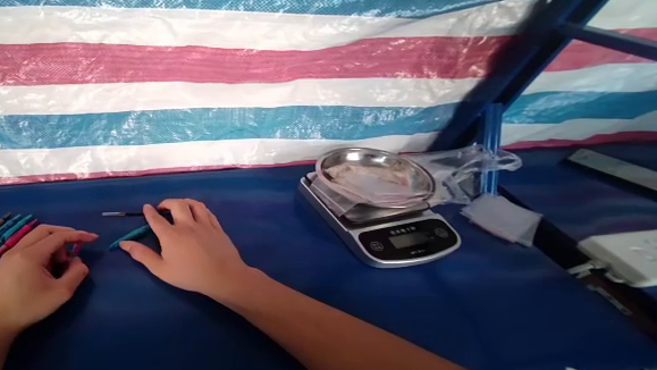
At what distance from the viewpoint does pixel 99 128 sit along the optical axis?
44.4 cm

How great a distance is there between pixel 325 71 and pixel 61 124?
0.396 metres

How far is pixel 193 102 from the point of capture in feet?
1.585

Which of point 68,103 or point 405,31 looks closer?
point 68,103

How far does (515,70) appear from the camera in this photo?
59.0cm

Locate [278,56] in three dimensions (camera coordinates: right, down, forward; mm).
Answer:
(-57, -217, 449)

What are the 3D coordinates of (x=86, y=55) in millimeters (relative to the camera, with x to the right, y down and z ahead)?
(-290, -216, 361)

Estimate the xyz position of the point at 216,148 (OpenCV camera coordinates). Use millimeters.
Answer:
(-170, -76, 555)

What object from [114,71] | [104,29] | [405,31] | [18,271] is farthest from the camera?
[405,31]

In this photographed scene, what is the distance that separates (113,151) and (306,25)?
35.6 centimetres

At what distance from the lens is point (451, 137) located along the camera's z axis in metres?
0.714

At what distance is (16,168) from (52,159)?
6.0 centimetres

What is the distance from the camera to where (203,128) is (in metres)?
0.519

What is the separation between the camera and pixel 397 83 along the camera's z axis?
0.573m

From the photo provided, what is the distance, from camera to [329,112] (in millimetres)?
583

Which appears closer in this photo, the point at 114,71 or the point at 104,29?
the point at 104,29

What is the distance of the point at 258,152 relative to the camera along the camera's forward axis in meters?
0.587

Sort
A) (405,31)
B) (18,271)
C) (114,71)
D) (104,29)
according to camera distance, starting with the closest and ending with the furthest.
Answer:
(18,271), (104,29), (114,71), (405,31)

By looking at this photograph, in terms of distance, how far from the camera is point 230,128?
0.539m

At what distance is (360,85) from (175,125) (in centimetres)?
28.1

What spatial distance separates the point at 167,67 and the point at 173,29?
66mm

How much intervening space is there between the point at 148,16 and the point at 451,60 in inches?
16.11

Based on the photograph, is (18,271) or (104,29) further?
(104,29)
